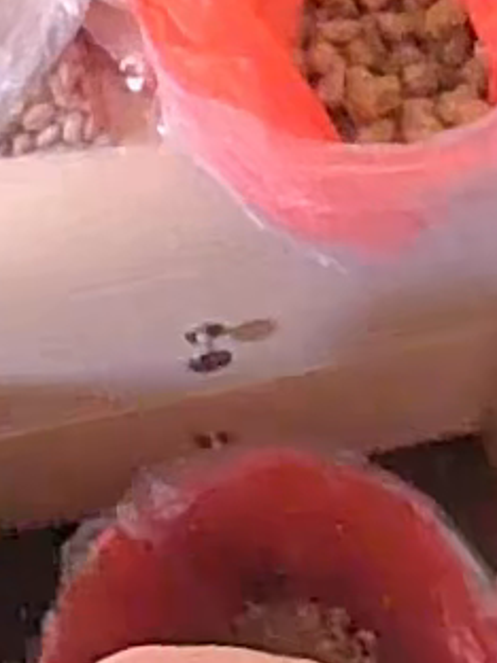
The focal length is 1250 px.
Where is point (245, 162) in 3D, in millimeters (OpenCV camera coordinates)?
(-1, -64, 471)

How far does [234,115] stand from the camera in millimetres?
465

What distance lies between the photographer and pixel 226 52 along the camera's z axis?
0.459 meters

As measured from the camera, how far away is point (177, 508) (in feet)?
2.146

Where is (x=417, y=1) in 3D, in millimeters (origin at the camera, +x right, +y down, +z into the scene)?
(75, -147, 548)

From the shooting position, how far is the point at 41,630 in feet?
2.080

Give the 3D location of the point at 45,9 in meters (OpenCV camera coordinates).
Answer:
(-0.076, -0.121, 0.457)

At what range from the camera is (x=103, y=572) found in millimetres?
638

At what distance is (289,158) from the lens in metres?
0.467

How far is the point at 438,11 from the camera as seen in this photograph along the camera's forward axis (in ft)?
1.795

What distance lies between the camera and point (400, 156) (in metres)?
0.476

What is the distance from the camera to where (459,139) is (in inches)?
18.74
